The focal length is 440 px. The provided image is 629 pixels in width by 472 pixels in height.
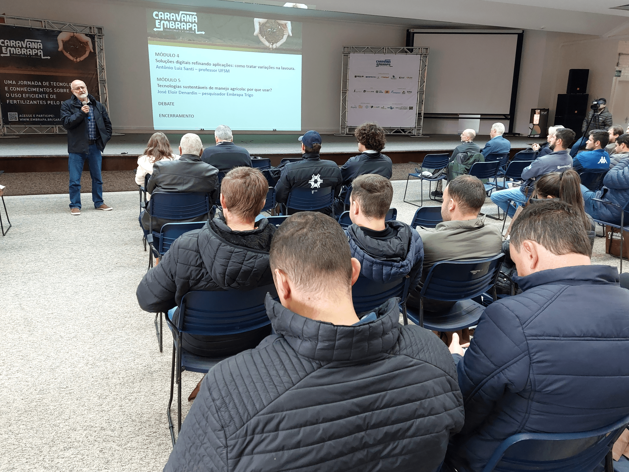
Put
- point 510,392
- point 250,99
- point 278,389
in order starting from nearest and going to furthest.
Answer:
1. point 278,389
2. point 510,392
3. point 250,99

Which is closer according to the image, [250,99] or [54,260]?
[54,260]

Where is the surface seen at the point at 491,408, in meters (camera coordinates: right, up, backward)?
(0.44, -0.43, -1.11)

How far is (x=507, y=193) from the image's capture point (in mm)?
5097

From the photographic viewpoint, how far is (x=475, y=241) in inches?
88.1

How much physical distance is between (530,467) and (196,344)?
4.27 ft

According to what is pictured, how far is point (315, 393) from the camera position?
2.55 ft

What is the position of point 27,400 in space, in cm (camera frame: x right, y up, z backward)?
(-141, -81, -219)

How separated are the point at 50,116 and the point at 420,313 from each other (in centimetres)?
867

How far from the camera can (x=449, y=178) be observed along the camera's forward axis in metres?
6.50

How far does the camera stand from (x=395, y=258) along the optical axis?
203 centimetres

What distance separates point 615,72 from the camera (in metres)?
11.4

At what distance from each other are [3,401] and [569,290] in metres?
2.50

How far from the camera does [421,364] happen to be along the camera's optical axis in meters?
0.87

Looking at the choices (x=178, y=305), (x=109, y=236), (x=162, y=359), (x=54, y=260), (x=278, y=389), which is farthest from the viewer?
(x=109, y=236)

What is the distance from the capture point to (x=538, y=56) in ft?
39.8

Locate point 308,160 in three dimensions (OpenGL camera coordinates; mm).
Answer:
(-63, 729, -4321)

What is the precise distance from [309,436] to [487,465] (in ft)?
2.02

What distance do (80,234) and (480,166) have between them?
197 inches

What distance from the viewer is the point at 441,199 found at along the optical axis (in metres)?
7.53

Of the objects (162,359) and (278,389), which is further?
(162,359)

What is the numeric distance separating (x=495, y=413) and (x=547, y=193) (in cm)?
210

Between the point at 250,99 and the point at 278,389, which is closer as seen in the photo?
the point at 278,389
